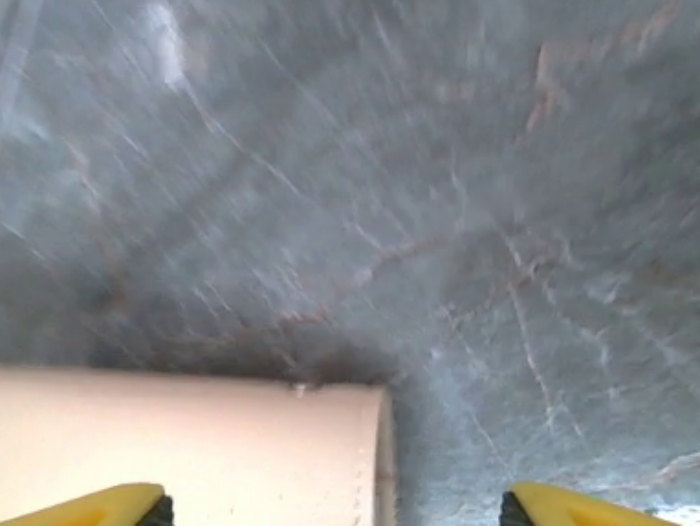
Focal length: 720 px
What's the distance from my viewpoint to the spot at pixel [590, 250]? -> 12.2 cm.
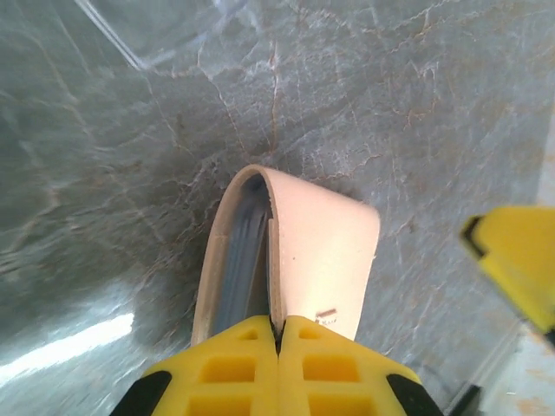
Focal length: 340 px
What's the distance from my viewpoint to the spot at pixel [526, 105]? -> 36.1 cm.
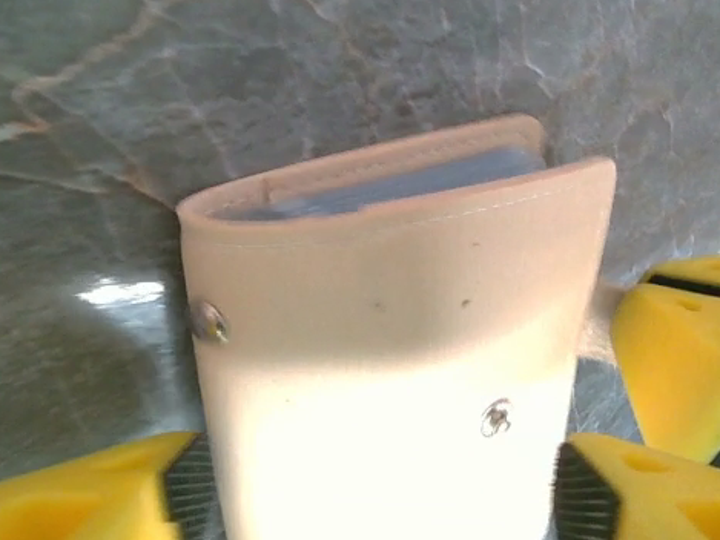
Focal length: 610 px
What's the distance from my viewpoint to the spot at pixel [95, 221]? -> 8.3 cm.
